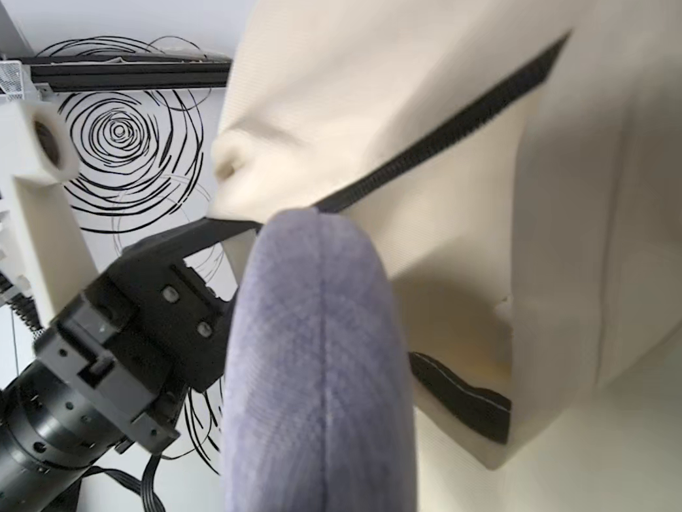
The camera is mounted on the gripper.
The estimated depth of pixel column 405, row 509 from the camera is 6.5 centimeters.
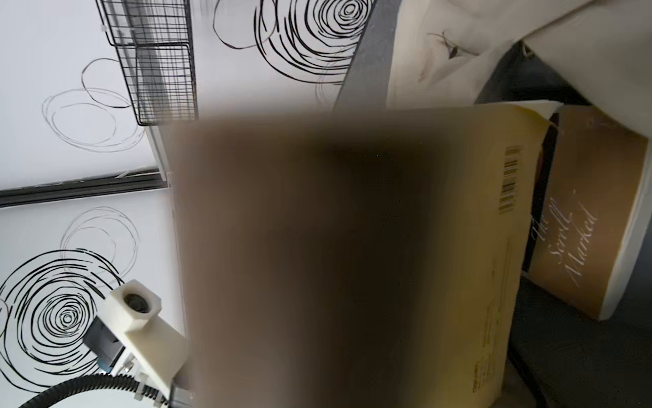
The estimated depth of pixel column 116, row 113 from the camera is 69.0 centimeters.
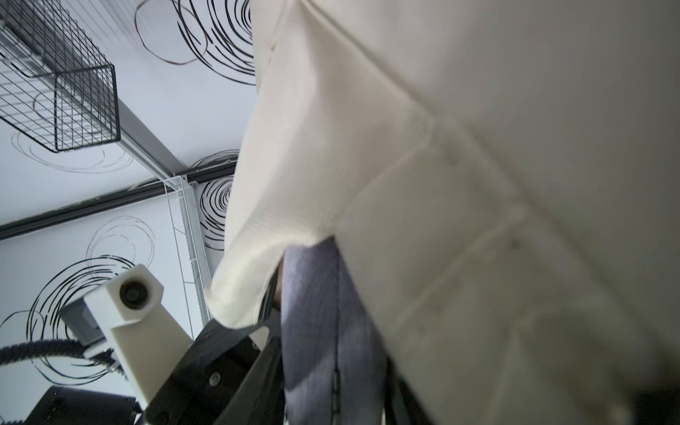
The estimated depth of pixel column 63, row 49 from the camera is 38.2 centimeters.
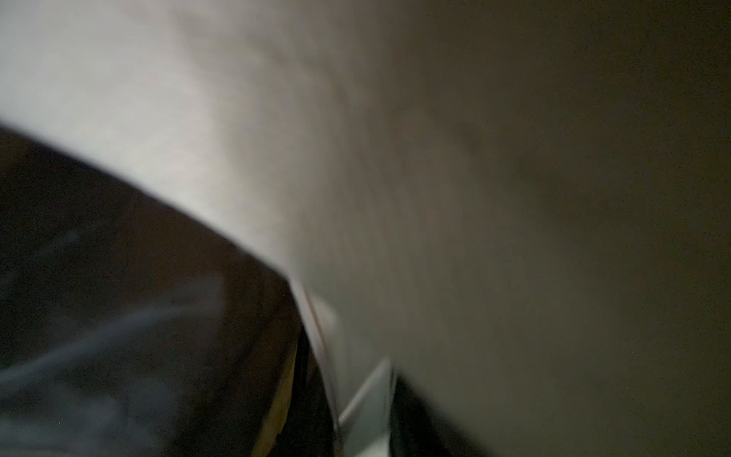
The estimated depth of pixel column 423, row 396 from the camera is 7.4 centimeters.
